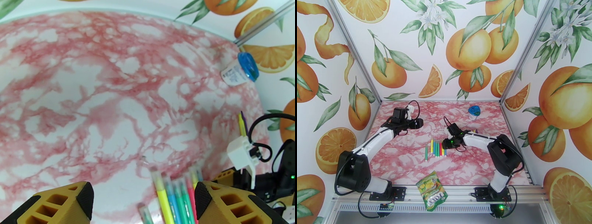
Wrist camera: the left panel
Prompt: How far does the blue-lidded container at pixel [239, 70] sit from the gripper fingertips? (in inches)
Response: Something like 16.4 inches.

